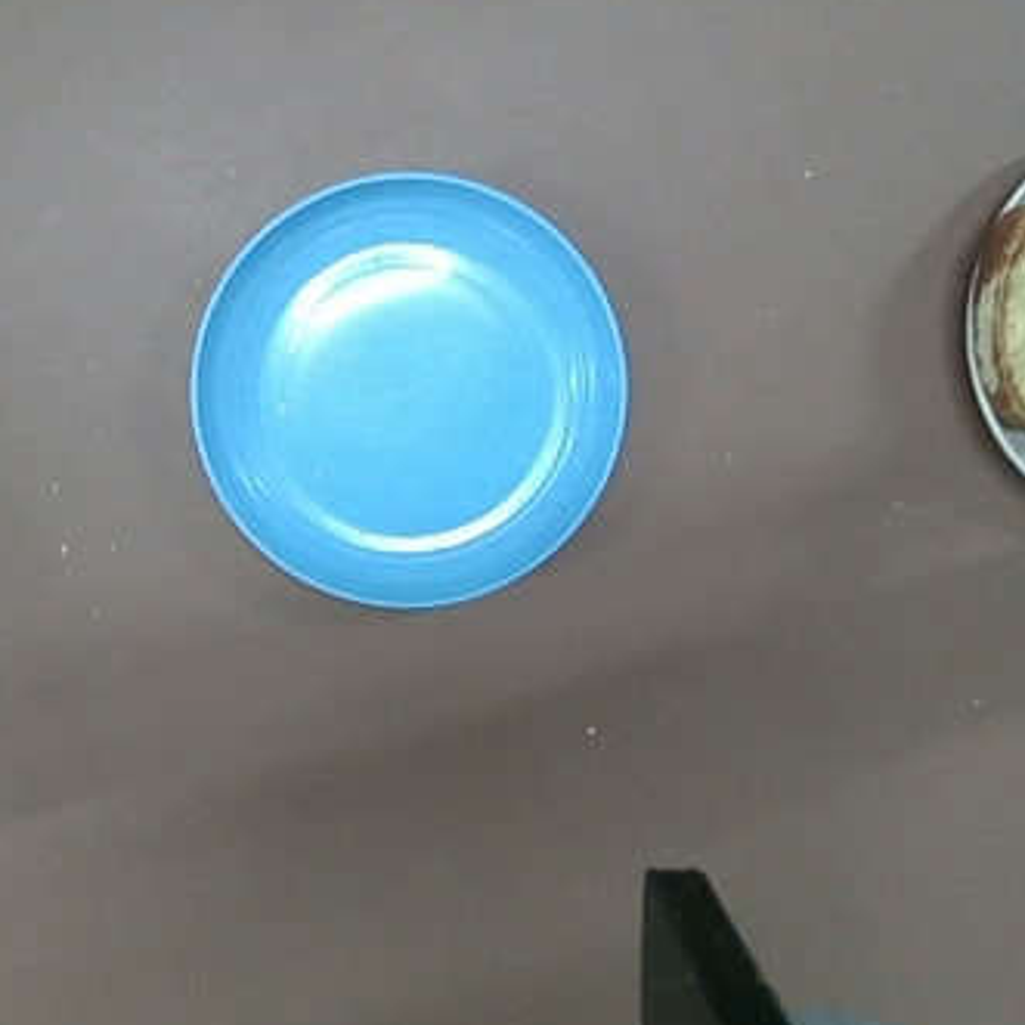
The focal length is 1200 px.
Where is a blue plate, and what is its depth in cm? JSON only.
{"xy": [410, 363], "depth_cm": 56.0}
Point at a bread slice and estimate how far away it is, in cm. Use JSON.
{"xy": [1023, 317], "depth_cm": 52.7}
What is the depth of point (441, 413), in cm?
56.2
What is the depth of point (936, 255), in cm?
57.0
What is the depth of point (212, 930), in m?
0.589
